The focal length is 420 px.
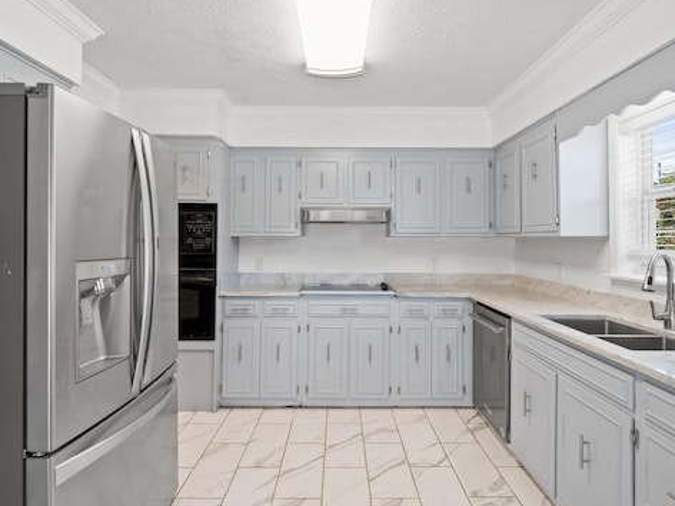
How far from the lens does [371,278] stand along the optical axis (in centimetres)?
423

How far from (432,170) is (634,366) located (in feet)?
8.70

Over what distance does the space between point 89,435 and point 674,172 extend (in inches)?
123

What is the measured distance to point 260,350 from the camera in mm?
3655

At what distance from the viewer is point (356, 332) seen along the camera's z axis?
3.65 meters

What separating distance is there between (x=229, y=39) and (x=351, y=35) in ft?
2.70

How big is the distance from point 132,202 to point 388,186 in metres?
2.61

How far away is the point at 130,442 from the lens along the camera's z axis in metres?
1.72

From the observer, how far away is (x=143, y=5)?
2.21m

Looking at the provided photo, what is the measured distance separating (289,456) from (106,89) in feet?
10.1

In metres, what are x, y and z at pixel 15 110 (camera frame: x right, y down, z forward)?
(-0.99, -0.44, 1.30)

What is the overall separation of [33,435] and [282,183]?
287cm

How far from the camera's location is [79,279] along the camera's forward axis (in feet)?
4.60

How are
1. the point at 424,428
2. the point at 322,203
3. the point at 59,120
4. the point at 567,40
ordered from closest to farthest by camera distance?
the point at 59,120 → the point at 567,40 → the point at 424,428 → the point at 322,203

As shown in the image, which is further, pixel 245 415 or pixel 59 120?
pixel 245 415

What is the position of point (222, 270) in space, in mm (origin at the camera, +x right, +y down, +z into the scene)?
(-995, 150, 3682)

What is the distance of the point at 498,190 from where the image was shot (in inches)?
150

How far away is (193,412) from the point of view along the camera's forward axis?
357 cm

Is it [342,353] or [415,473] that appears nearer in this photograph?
[415,473]

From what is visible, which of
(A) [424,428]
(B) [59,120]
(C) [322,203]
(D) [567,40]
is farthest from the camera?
(C) [322,203]

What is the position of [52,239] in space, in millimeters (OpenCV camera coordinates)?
(-875, -43, 1309)

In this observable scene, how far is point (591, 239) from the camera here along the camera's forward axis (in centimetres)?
296

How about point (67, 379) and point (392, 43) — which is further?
point (392, 43)
